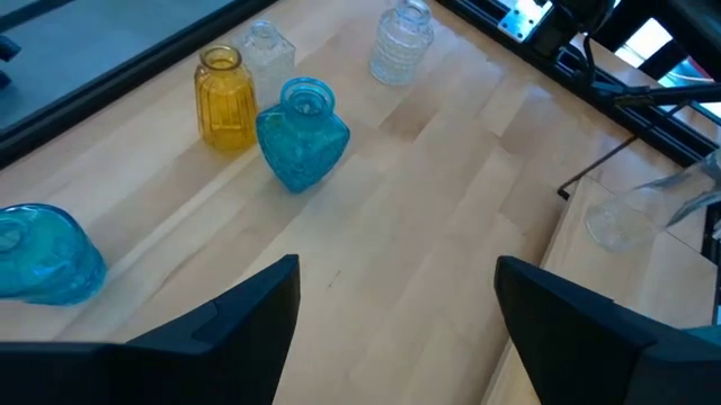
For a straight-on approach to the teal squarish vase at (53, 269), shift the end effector 228 mm left and 73 mm down.
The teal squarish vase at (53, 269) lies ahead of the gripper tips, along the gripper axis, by 125 mm.
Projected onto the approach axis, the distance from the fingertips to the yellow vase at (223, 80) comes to 262 mm.
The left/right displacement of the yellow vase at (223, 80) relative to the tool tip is 142 mm left.
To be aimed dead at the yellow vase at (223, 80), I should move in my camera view up.
